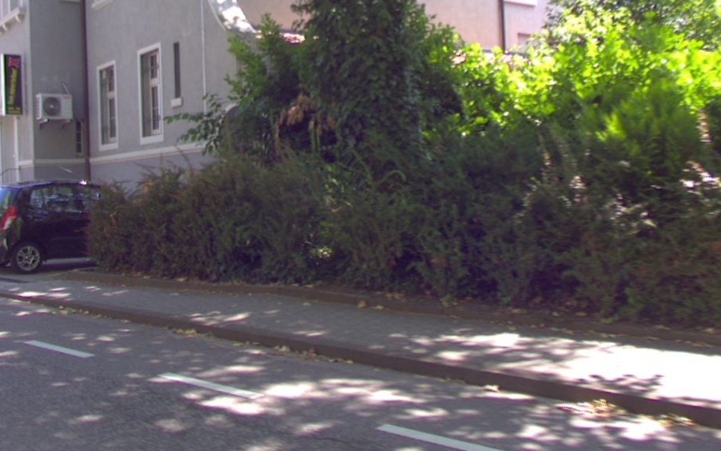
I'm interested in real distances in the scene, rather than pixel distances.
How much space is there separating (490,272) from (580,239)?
0.87 m

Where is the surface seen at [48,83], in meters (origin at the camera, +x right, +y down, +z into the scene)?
(-8.24, -3.61, 19.82)

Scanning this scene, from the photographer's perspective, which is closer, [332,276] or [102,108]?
[332,276]

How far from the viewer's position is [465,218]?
8.04 m

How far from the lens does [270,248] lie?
10658mm

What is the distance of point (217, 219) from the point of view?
32.3 ft

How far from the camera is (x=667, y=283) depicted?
273 inches

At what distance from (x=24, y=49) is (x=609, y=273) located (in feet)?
57.1

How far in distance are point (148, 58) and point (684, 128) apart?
44.1 ft

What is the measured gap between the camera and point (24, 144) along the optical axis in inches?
788

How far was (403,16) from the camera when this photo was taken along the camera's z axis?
9127mm

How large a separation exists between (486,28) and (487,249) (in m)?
13.5

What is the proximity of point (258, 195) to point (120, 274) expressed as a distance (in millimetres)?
2838

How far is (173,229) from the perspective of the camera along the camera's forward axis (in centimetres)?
1025

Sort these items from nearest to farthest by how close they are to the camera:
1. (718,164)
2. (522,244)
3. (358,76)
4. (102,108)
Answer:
1. (718,164)
2. (522,244)
3. (358,76)
4. (102,108)

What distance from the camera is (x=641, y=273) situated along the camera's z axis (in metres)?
6.96

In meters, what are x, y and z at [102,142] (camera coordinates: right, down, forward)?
(-6.81, -2.11, 19.99)

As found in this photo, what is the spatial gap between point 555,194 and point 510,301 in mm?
1143

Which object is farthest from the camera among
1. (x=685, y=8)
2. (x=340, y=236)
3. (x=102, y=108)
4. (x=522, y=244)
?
(x=102, y=108)

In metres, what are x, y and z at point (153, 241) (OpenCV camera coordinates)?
(-2.81, 0.21, 10.44)

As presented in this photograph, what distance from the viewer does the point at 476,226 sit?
318 inches

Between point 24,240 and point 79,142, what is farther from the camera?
point 79,142

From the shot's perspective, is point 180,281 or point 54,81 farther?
point 54,81
